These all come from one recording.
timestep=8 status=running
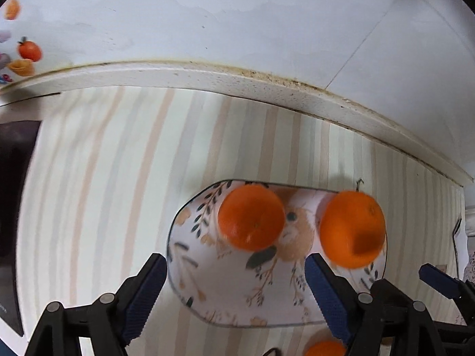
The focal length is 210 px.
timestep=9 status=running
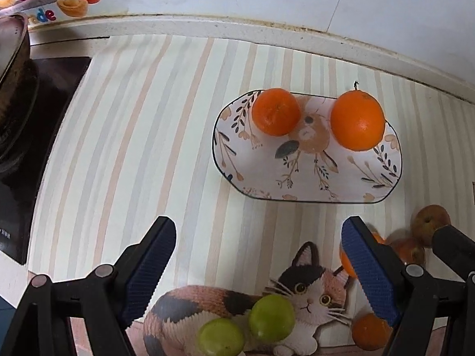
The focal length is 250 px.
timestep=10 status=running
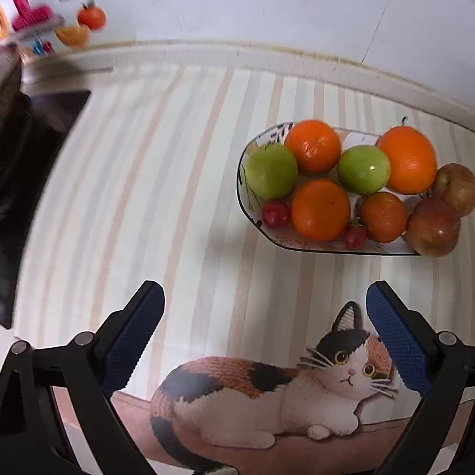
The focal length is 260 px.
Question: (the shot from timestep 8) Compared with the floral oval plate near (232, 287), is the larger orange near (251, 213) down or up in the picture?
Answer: up

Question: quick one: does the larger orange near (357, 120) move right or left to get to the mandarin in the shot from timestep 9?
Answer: left

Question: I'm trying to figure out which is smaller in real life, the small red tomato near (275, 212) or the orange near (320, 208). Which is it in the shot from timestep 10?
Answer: small red tomato

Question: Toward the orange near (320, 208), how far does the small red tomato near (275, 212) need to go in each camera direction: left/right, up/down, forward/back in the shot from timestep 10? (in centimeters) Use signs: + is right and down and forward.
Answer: [+4.3, -0.4, -1.3]

